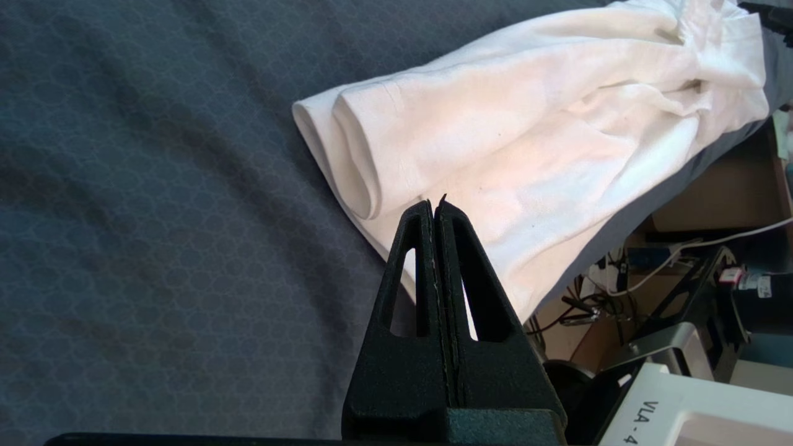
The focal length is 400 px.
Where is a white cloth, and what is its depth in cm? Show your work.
Position in the image: (541, 124)
Endpoints: (511, 26), (587, 241)
Size in pixels = sqrt((587 - 511)**2 + (241 - 26)**2) = 228 px
True size ~ 16.0 cm
Depth = focal length * true size / size in pixels = 400 * 16.0 / 228 = 28.1 cm
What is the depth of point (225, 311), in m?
0.151
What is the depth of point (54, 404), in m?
0.125
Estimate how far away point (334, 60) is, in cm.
18.6
